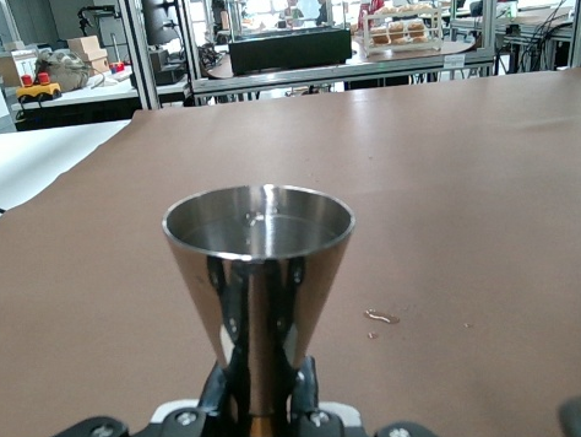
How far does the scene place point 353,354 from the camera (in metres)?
0.332

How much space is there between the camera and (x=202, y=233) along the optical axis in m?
0.124

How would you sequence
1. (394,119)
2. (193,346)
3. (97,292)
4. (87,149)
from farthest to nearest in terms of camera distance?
(87,149) > (394,119) > (97,292) > (193,346)

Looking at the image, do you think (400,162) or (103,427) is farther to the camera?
(400,162)

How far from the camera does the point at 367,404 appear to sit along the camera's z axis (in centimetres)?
28.9

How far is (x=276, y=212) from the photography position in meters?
0.133

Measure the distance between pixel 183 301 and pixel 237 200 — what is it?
308 millimetres

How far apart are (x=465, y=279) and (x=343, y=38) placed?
66.29 inches

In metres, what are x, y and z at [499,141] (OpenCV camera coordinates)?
(0.331, -0.121, 0.748)

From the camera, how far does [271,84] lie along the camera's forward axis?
1.836 meters

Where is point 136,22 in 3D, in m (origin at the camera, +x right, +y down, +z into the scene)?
(-0.392, -0.498, 1.208)

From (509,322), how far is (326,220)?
0.276 meters

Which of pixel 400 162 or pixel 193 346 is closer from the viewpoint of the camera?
pixel 193 346

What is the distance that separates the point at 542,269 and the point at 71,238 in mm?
507

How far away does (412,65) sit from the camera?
6.077 ft

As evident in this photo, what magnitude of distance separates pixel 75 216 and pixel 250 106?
2.272 feet

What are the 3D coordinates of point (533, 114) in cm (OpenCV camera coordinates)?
(45.2, -19.2, 87.5)

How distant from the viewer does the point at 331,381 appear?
12.23 inches

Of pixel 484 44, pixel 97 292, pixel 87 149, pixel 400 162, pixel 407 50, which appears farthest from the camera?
pixel 407 50

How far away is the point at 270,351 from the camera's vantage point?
0.110 m

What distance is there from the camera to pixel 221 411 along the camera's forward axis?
0.130m

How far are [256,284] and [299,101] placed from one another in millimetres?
1191

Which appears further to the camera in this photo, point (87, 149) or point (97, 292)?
point (87, 149)
